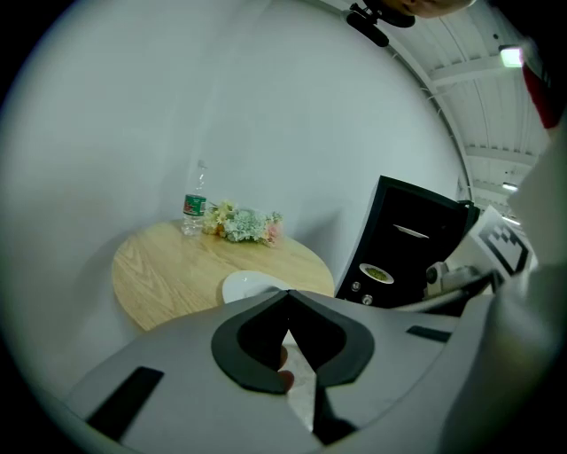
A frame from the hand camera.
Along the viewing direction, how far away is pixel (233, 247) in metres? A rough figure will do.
The distance from the camera to pixel (233, 247) is 0.37 m.

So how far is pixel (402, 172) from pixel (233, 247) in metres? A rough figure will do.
The actual distance between pixel (402, 172) and pixel (233, 247) is close to 1.47 m.

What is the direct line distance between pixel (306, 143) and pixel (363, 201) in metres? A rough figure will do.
The 3D distance between pixel (306, 143) and pixel (363, 201) comes to 0.59 m.

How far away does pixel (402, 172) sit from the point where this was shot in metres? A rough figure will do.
The range from the camera to pixel (402, 172) is 0.96 m.

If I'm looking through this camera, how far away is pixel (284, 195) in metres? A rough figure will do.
The distance between the lens and pixel (284, 195) is 0.77 m.

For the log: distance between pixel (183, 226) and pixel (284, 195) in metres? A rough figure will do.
distance from pixel (183, 226) to pixel (284, 195) is roughly 0.55 m

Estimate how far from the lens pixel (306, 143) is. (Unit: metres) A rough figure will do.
Pixel (306, 143) is at a depth of 0.70 m.

